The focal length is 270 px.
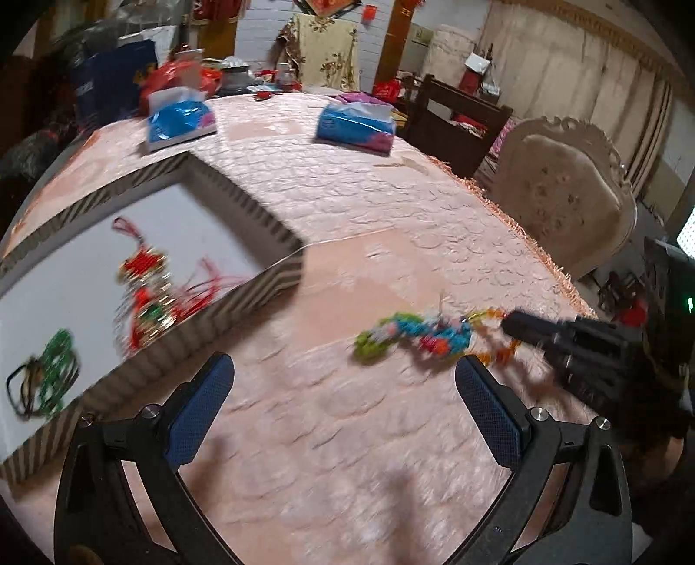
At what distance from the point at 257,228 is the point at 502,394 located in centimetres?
20.2

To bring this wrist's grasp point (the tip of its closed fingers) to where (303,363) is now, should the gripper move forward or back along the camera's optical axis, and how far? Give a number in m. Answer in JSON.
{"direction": "forward", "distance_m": 0.031}

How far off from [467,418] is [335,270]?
151mm

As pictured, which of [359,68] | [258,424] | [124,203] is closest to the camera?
[258,424]

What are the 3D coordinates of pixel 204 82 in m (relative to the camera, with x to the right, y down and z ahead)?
(-0.364, -0.530, 0.480)

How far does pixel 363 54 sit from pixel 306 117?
2.91 m

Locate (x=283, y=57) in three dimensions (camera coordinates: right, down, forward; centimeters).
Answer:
(-58.8, -224.4, 188.4)

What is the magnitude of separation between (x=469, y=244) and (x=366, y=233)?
0.13 m

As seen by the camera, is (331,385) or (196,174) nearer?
(331,385)

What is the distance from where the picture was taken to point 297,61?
6.351 ft

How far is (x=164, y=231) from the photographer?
210 mm

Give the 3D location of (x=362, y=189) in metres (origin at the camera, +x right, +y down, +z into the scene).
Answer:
(0.024, -0.118, 0.316)

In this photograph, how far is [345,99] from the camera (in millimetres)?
1981

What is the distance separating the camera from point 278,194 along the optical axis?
0.28 meters

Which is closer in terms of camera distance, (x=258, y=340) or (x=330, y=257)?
(x=258, y=340)

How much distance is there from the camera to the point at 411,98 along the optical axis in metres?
2.56

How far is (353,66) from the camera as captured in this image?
7.294ft

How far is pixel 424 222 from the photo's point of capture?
0.960 ft

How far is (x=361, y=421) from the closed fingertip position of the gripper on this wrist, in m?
0.05

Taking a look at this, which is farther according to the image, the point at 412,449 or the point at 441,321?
the point at 441,321

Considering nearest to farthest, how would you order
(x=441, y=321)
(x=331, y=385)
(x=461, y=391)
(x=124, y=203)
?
(x=461, y=391), (x=331, y=385), (x=441, y=321), (x=124, y=203)

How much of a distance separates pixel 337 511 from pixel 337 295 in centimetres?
14.8

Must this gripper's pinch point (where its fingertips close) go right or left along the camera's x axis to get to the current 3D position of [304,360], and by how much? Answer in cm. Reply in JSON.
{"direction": "left", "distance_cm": 2.4}

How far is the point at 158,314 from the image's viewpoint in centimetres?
14.1

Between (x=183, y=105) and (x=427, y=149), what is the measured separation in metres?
0.84

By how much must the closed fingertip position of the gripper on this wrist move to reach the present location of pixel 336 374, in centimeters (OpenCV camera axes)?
(-0.4, 2.1, 3.0)

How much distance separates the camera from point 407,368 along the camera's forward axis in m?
0.17
